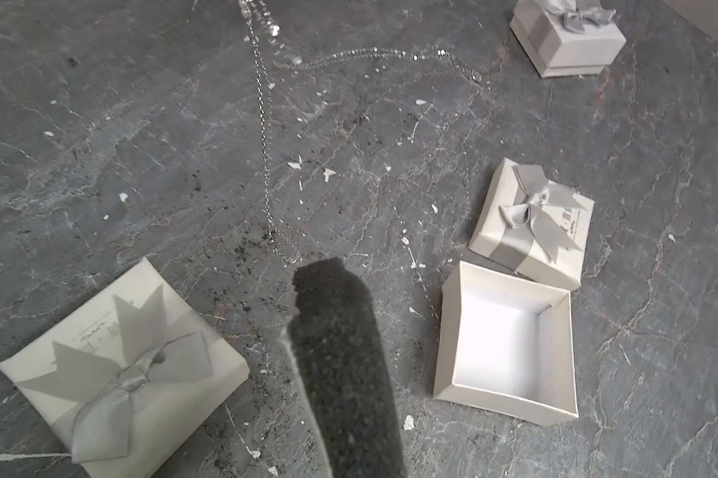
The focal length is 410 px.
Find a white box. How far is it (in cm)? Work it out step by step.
Pixel: (563, 52)
Endpoints: (512, 18), (608, 64)
Size in the image = √((608 - 512)² + (64 - 18)²) = 106 px
True size ≈ 10.0 cm
Distance from the camera = focal length · true size / size in the image = 410 · 10.0 / 106 = 38.7 cm
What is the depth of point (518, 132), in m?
0.356
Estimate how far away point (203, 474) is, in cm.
20.7
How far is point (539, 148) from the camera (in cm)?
35.1
